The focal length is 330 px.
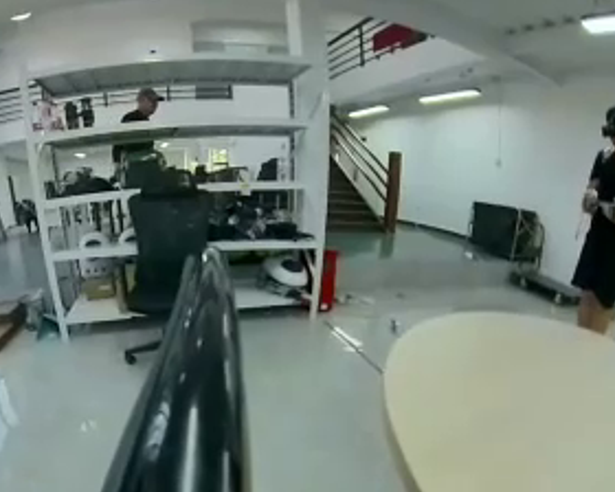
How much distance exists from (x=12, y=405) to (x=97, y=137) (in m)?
1.787

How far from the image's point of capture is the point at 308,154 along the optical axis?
9.105 ft

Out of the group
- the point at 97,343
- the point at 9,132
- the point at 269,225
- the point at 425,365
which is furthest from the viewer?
the point at 9,132

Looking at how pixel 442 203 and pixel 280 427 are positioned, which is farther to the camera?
pixel 442 203

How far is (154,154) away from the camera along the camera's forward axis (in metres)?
2.151

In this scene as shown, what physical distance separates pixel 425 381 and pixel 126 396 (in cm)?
148.8

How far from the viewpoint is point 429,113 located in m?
6.103

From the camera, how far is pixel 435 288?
379.1cm

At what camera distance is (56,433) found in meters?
1.007

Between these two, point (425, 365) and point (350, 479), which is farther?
point (350, 479)

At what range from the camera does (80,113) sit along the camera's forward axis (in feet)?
6.123

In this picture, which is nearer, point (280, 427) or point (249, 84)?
point (280, 427)

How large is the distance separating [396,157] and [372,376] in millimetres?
4251

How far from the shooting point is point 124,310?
2035 mm

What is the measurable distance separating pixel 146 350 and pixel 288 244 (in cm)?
126.0

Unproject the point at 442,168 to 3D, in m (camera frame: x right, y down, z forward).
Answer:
(2.265, -1.329, 5.996)

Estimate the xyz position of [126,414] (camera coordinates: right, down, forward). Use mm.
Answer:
(-817, 777, 1249)

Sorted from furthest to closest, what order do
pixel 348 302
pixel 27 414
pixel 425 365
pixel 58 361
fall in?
1. pixel 348 302
2. pixel 58 361
3. pixel 27 414
4. pixel 425 365

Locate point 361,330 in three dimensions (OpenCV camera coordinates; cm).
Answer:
(41.4, 60.3, 251.8)

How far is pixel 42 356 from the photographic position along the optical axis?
5.235 feet

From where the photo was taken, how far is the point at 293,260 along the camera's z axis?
276.7 centimetres

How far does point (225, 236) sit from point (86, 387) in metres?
1.411

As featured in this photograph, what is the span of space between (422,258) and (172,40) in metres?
6.865
